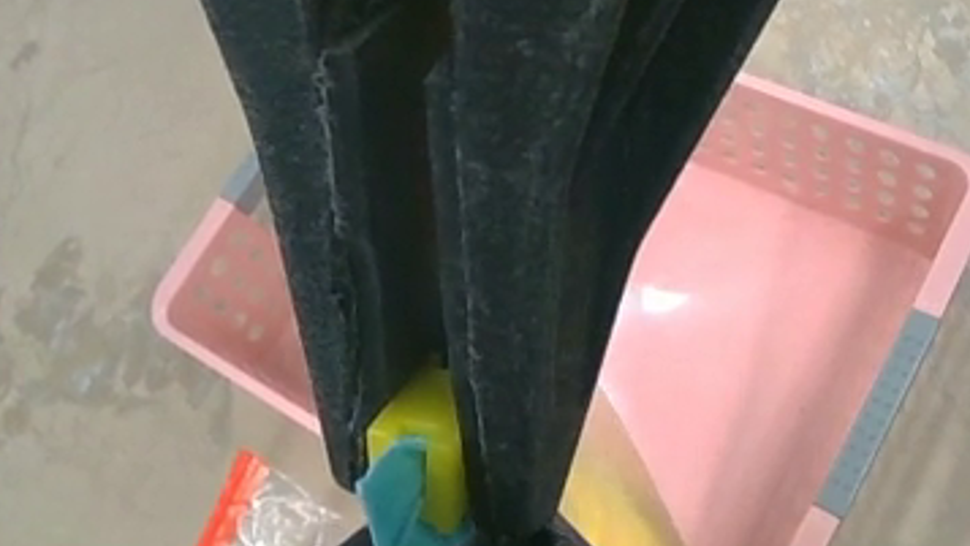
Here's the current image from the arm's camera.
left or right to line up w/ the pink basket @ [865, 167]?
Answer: right
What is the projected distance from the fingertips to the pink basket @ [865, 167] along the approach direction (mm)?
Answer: 238 millimeters
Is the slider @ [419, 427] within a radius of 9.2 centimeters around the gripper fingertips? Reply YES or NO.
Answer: YES
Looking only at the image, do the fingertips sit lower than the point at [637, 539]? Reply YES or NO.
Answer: NO
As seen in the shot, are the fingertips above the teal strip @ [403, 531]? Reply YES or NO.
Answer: YES
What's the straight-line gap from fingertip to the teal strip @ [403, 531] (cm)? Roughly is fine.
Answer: 6 centimeters
